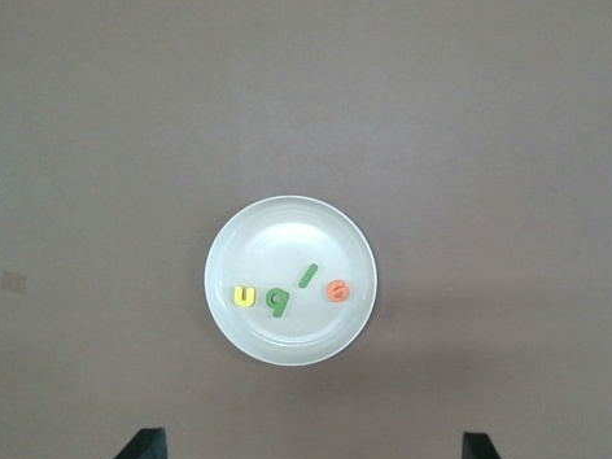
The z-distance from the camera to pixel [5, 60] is 62.5 cm.
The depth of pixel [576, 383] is 57.7 cm.
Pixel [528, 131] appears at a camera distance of 57.3 cm.
